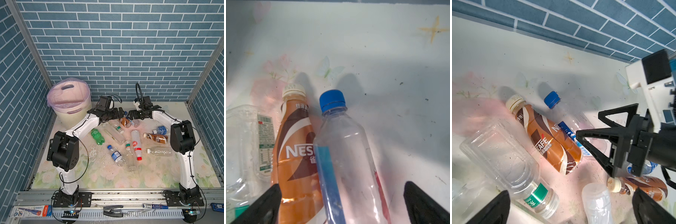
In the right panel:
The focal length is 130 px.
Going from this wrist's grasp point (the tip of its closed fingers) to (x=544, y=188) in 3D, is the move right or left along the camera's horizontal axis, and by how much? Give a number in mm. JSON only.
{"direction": "left", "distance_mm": 36}

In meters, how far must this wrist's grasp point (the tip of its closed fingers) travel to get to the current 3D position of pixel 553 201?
0.140

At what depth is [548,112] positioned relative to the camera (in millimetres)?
291

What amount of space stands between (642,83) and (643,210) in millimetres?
133

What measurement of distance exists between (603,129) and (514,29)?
313 millimetres

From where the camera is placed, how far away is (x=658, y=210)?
0.205 feet

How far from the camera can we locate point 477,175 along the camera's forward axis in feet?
0.671

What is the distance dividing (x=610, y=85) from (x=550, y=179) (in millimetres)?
329

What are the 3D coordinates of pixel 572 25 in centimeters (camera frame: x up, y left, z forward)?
(21.3, -2.3, 35.3)

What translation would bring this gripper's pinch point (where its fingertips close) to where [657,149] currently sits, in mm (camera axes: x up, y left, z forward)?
(12, -121, 67)

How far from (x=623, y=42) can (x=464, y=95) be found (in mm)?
474

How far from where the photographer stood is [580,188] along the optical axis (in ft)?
0.901

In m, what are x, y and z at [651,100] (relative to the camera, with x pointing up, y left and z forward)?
(0.013, -0.111, 0.154)

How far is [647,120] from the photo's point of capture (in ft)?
0.556

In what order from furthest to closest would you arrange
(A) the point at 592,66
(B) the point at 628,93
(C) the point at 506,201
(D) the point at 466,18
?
(B) the point at 628,93
(A) the point at 592,66
(D) the point at 466,18
(C) the point at 506,201

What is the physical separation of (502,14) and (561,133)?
28.4cm

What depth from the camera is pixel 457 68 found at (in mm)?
239

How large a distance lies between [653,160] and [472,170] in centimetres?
27.6

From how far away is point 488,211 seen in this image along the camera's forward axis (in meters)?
0.072

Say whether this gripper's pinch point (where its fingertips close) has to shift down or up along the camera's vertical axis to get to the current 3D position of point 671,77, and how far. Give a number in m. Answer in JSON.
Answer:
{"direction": "up", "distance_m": 0.096}

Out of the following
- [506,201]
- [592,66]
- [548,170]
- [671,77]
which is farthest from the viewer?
[592,66]

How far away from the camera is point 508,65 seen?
281mm

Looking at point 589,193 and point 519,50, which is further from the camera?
point 519,50

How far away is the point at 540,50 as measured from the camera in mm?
329

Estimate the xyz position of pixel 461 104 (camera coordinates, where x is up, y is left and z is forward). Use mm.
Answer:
(11, 173, 225)

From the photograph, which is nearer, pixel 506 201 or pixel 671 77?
pixel 506 201

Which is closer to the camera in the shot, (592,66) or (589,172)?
(589,172)
